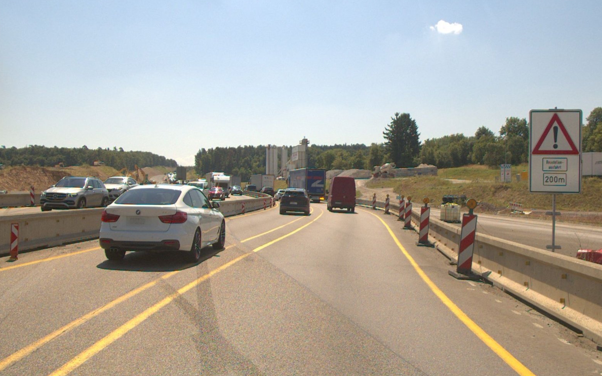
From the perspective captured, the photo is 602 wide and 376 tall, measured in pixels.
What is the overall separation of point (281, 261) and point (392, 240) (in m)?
8.62

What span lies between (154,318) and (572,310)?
509 cm

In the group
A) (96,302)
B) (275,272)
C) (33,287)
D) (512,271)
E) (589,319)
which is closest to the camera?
(589,319)

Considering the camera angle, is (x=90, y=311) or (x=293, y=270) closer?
(x=90, y=311)

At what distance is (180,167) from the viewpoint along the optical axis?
78554mm

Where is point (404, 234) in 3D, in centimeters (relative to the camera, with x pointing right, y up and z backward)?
(402, -171, -2416)

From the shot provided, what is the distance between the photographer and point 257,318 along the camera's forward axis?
7.24 m

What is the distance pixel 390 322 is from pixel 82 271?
590 cm

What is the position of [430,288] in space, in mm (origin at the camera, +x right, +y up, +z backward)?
(2122, -1573, -10167)

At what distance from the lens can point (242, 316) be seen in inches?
298

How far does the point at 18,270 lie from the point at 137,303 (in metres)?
3.71

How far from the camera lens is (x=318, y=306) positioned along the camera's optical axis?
8048 millimetres

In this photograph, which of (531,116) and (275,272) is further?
(531,116)

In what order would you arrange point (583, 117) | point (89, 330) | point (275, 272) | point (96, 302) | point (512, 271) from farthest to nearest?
point (583, 117)
point (275, 272)
point (512, 271)
point (96, 302)
point (89, 330)

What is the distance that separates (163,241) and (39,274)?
6.74 feet

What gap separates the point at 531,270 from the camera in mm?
9511

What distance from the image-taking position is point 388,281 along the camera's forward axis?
35.3ft

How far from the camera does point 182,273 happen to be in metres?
10.6

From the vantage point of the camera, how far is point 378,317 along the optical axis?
7476 millimetres

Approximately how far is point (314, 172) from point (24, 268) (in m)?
66.7

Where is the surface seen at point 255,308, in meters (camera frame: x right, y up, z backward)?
(-0.58, -1.45, -7.85)

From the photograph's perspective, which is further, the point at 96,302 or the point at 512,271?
the point at 512,271

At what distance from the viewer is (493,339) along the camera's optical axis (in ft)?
21.8
